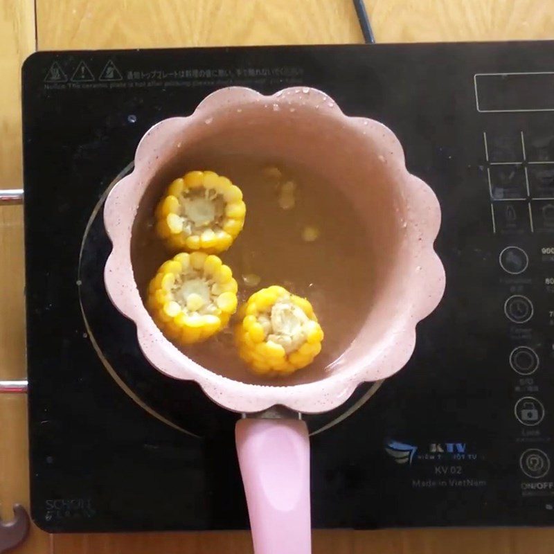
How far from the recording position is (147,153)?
44cm

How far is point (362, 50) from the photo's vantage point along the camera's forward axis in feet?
1.89

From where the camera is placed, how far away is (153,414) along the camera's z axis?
1.71 ft

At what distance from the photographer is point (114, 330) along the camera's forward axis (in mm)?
528

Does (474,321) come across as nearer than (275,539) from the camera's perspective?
No

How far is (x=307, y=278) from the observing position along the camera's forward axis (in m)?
0.55

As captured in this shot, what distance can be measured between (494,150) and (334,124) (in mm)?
170

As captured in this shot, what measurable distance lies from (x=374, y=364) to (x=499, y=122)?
10.8 inches

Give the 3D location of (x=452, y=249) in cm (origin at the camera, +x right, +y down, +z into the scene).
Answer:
(15, -2, 56)

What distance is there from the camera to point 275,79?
1.87 feet

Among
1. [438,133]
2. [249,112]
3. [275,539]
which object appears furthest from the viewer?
[438,133]

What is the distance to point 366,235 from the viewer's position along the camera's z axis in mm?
549

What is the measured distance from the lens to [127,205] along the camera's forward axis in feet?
1.40

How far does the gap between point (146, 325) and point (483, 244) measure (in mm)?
299

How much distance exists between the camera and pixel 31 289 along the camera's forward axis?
1.75ft

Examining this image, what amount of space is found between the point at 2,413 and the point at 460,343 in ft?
1.26

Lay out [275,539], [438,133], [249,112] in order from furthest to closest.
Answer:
[438,133] → [249,112] → [275,539]

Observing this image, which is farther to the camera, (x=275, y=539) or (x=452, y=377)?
(x=452, y=377)

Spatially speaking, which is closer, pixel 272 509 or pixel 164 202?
pixel 272 509

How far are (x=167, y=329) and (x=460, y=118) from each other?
313mm

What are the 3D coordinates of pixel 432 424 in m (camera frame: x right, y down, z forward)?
(0.13, 0.12, 0.53)

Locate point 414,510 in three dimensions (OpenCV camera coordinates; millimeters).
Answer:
(109, 184, 519)

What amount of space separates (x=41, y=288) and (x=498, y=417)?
0.39 m
